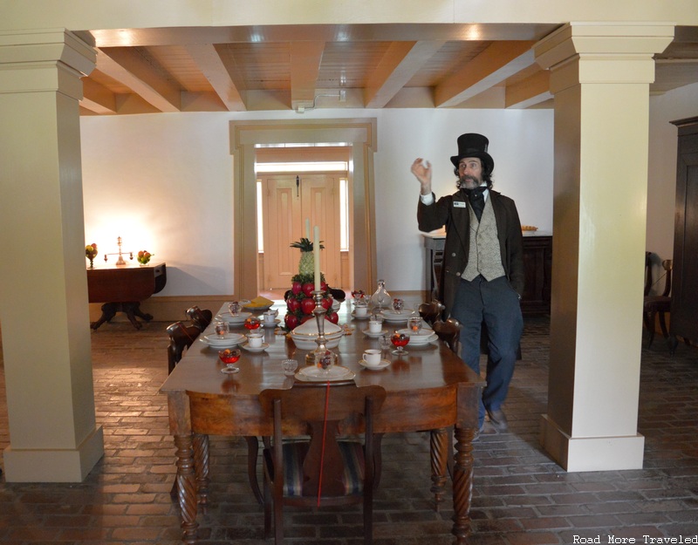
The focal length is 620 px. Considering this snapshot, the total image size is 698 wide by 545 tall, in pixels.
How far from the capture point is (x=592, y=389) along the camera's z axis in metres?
3.37

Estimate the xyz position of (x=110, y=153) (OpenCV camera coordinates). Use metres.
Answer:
(-2.96, -1.47, 7.68)

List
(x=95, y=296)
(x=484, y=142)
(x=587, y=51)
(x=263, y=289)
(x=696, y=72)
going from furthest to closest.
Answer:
(x=263, y=289), (x=95, y=296), (x=696, y=72), (x=484, y=142), (x=587, y=51)

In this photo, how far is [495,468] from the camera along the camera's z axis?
11.2 feet

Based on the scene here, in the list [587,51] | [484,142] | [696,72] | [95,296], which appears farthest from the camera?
[95,296]

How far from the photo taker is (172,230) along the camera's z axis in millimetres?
7801

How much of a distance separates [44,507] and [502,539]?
2.19 m

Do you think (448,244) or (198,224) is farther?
(198,224)

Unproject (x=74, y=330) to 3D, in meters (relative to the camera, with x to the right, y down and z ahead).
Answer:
(-1.49, 0.32, 3.37)

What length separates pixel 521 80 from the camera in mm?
7078

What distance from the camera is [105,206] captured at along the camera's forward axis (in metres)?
7.75

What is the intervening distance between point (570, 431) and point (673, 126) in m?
4.55

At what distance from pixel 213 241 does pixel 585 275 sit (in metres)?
5.40

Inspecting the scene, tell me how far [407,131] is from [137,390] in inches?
177

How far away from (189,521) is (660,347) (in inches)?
210

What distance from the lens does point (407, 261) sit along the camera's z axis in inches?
307

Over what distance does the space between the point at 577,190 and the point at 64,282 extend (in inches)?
108

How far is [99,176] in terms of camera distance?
771cm

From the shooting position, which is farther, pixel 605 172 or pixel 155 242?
pixel 155 242

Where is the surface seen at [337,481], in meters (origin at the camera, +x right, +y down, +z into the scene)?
(-0.04, 0.78, 2.32)

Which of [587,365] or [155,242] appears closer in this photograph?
[587,365]

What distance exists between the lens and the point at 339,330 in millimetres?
3072

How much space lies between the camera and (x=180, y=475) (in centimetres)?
247
